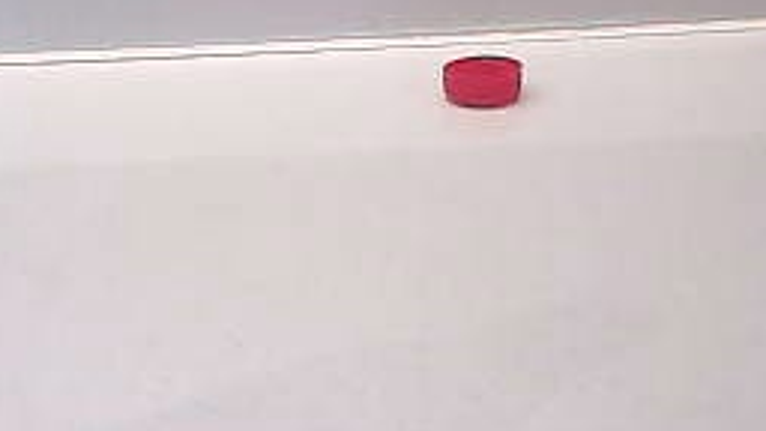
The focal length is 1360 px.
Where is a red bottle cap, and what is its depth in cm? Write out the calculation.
Position in the image: (471, 79)
Edge pixels: (444, 80), (519, 80)
Apparent span = 519 - 444 = 75 px
True span: about 3.1 cm
Distance from the camera = focal length * true span / apparent span = 1360 * 3.1 / 75 = 56.2 cm
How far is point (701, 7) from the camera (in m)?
0.638
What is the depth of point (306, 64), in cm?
62.2
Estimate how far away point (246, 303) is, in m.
0.412
